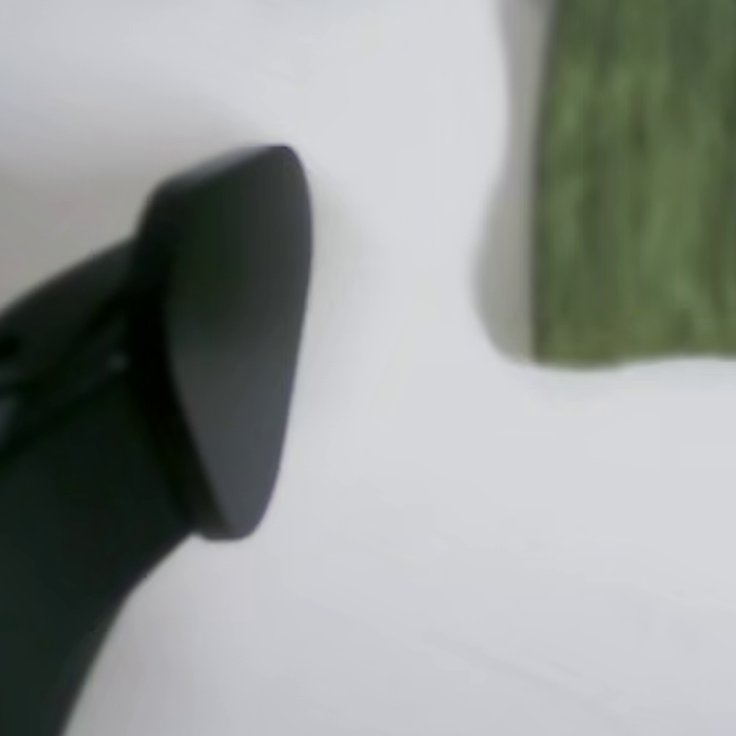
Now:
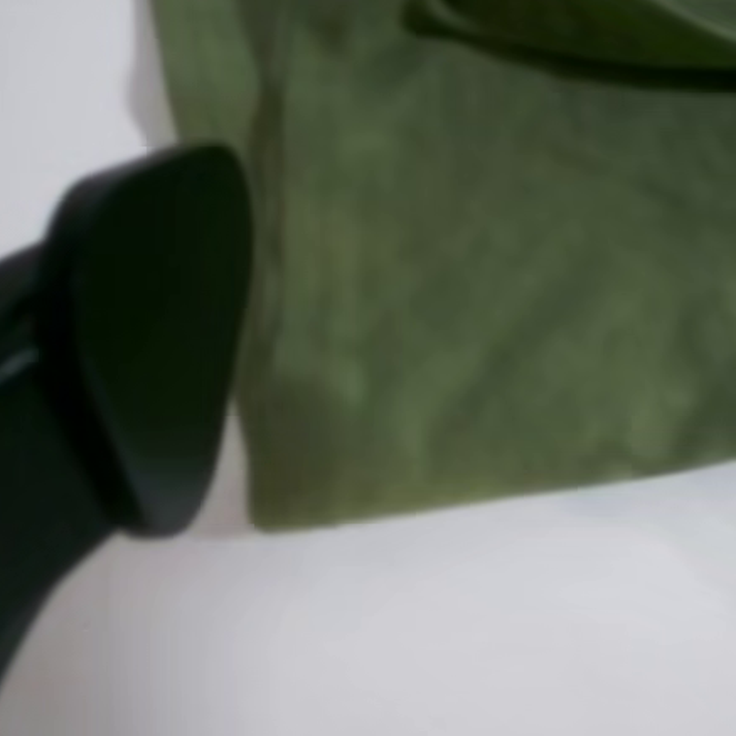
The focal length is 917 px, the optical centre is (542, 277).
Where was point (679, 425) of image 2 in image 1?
out of view
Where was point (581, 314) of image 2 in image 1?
out of view
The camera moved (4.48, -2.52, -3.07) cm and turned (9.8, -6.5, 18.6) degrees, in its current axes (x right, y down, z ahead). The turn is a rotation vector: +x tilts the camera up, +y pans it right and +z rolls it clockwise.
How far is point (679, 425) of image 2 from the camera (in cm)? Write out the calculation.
Same point in image 1: out of view, so can't triangulate
Depth ≈ 19.2 cm
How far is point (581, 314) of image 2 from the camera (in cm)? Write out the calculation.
Same point in image 1: out of view, so can't triangulate
Depth ≈ 20.1 cm
